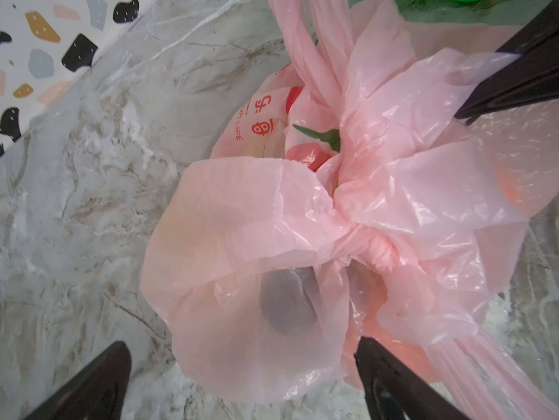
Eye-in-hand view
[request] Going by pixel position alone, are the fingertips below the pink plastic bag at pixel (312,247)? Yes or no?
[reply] Yes.
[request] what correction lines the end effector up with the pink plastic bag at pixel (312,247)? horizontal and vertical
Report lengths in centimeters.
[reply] Translate 3.2 centimeters right and 2.7 centimeters up.
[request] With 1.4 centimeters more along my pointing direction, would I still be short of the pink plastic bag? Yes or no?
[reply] yes
